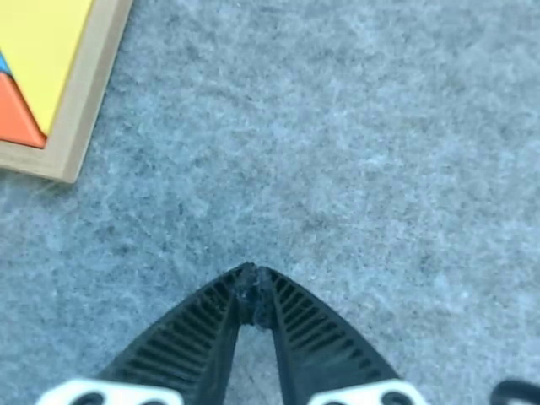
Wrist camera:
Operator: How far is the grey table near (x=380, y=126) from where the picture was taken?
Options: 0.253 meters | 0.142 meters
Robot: 0.142 meters
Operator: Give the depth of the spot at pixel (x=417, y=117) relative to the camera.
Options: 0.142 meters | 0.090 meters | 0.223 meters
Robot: 0.142 meters
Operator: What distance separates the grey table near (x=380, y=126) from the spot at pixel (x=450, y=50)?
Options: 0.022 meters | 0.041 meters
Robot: 0.041 meters
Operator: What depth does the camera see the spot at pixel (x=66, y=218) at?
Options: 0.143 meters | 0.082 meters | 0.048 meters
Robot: 0.143 meters
